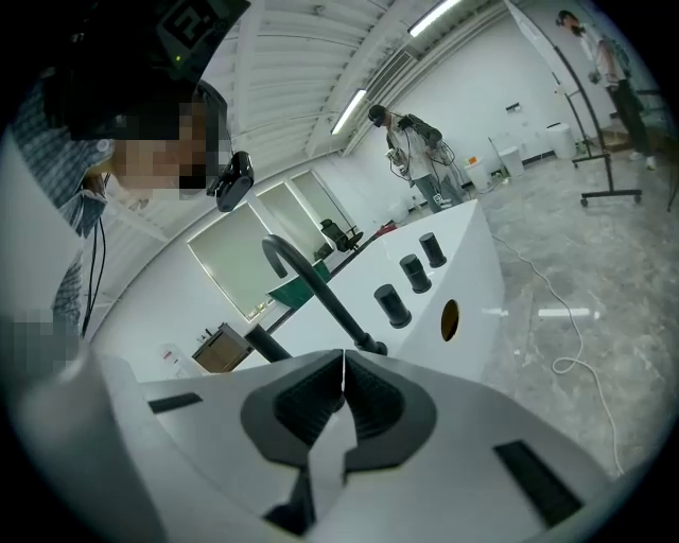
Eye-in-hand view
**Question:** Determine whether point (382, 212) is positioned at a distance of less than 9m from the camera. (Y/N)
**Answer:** Y

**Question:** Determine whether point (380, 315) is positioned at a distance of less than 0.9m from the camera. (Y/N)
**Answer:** Y

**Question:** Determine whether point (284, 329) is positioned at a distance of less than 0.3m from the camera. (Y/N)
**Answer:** N

